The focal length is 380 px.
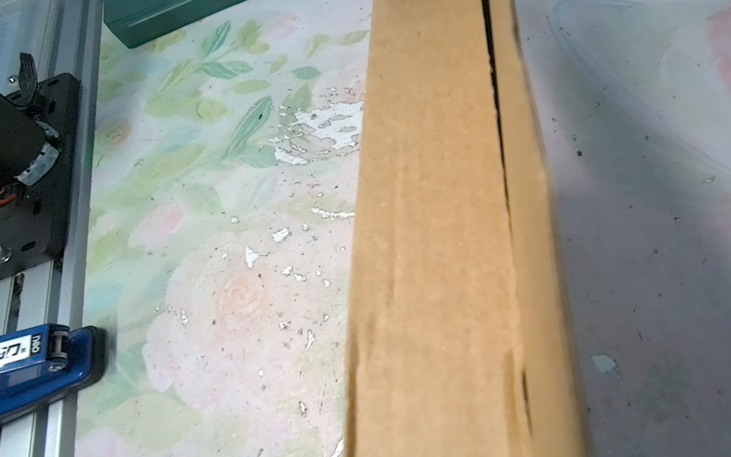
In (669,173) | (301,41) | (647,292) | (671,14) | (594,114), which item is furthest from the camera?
(301,41)

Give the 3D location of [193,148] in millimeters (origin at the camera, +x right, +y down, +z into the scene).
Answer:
(-138, -61, 364)

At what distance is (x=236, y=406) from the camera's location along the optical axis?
9.65 inches

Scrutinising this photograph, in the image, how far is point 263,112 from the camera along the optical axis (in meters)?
0.361

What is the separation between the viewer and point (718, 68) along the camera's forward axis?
247 mm

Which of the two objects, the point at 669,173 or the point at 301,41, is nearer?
the point at 669,173

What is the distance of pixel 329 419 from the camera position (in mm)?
223

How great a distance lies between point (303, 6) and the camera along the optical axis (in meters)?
0.420

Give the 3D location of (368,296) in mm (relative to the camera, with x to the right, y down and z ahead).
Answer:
(1, 14, 85)

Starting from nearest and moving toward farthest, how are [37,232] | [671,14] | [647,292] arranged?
[647,292], [671,14], [37,232]

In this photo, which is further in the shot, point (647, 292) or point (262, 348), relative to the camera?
point (262, 348)

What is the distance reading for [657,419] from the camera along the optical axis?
16.9 cm

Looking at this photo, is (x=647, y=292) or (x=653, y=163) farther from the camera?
(x=653, y=163)

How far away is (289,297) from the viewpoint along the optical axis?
26.8cm

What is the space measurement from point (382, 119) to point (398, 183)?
0.023 m

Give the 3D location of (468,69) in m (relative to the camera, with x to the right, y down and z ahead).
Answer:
(0.029, -0.041, 0.106)

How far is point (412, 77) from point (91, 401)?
11.18 inches

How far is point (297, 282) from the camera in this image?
0.272 metres

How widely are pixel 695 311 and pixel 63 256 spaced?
441 mm

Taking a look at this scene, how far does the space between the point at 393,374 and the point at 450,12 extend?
10.5cm

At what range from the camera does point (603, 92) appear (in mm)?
267

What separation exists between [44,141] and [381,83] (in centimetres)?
37.8

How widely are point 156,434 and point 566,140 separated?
31.8 cm
